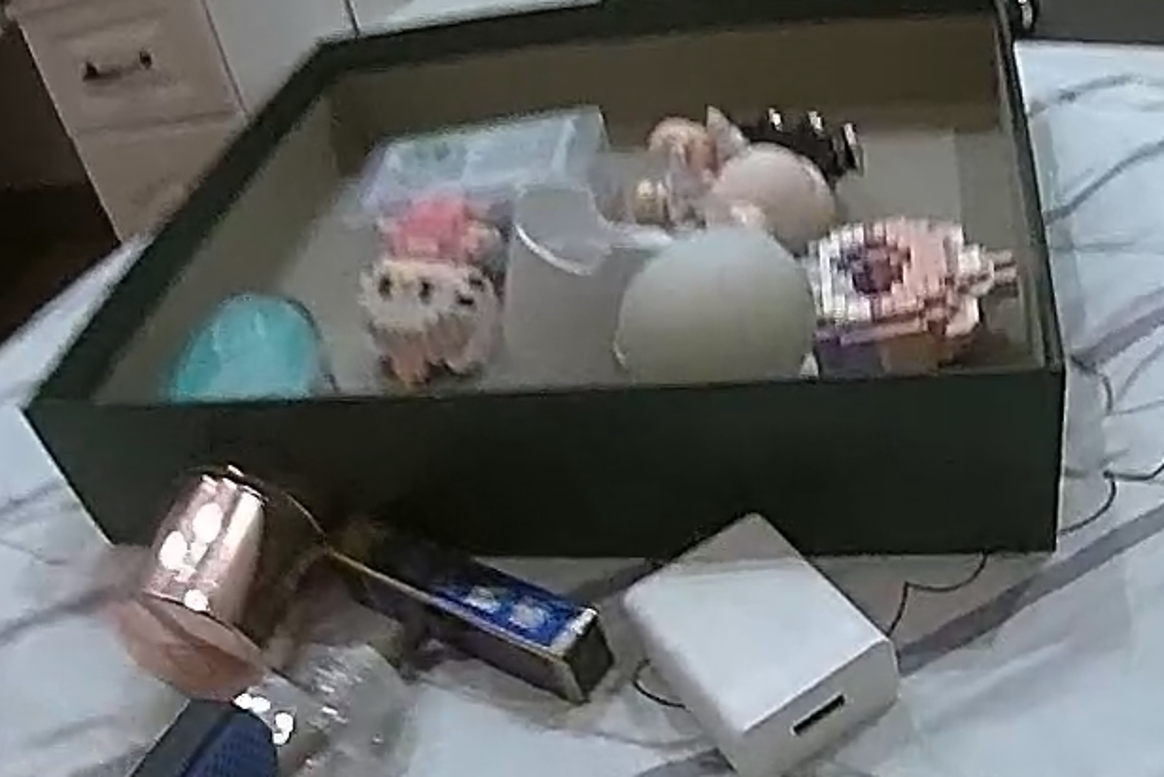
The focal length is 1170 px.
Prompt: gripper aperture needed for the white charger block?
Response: About 4.1 cm, judging by the image.

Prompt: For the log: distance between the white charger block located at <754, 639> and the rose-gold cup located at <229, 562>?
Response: Around 12.7 cm.

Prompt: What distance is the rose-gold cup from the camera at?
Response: The rose-gold cup sits about 25.7 cm away.

